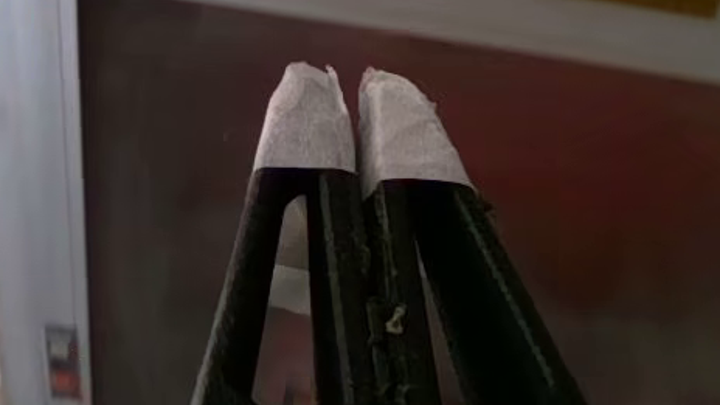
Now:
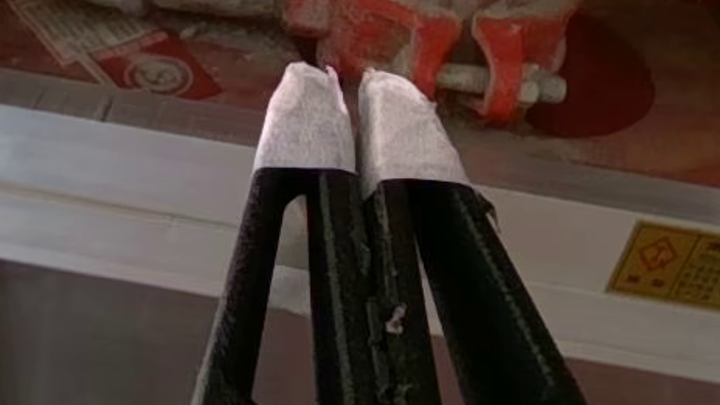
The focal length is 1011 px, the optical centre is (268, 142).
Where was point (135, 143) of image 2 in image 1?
out of view
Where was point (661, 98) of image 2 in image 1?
out of view
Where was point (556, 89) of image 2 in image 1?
out of view
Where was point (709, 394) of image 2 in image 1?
[605, 79]
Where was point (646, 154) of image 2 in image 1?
out of view
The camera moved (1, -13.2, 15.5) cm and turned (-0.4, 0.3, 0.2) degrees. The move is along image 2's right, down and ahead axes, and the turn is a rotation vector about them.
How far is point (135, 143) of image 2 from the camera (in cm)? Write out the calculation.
In image 1: out of view, so can't triangulate
Depth by eye ~ 34.1 cm
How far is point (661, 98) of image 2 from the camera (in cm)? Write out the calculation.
In image 1: out of view, so can't triangulate
Depth by eye ~ 38.5 cm
